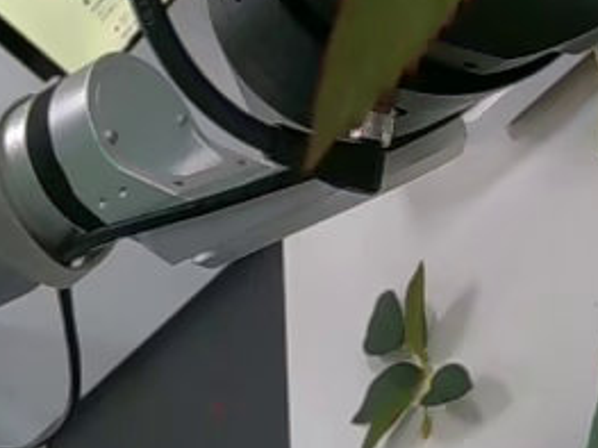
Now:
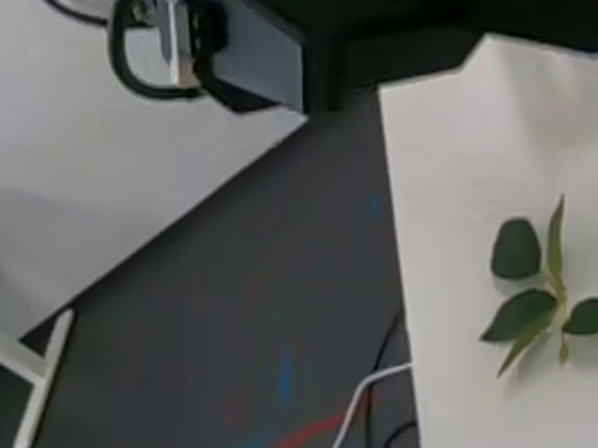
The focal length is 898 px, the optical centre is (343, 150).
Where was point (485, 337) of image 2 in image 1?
[356, 420]
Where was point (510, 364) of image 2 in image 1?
[374, 445]
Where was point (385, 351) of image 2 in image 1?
out of view
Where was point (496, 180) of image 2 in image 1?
[375, 257]
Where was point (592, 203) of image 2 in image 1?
[457, 269]
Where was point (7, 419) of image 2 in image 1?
out of view
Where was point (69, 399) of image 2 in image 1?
out of view
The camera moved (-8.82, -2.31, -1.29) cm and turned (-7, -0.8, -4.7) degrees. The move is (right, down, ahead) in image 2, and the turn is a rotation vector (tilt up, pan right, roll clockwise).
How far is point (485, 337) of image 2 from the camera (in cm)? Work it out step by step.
In image 1: (356, 420)
Lens distortion: small
With the camera's turn undone = (356, 420) rotated by (7, 0.8, 4.7) degrees = (351, 305)
Disparity in x = 351 - 485 = -134 px
Pixels from centre = 351 - 343 = 8 px
Depth = (focal length * move right - pixels from centre * move ahead) / disparity = (898 * (-8.82) - 8 * (-1.29)) / (-134) = (-7920.36 - (-10.32)) / (-134) = -7910.04 / (-134) = 59.0 cm
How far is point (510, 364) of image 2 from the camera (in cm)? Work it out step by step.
In image 1: (374, 445)
Lens distortion: small
With the camera's turn undone = (374, 445) rotated by (7, 0.8, 4.7) degrees = (366, 330)
Disparity in x = 366 - 510 = -144 px
Pixels from centre = 366 - 343 = 23 px
Depth = (focal length * move right - pixels from centre * move ahead) / disparity = (898 * (-8.82) - 23 * (-1.29)) / (-144) = (-7920.36 - (-29.67)) / (-144) = -7890.69 / (-144) = 54.8 cm
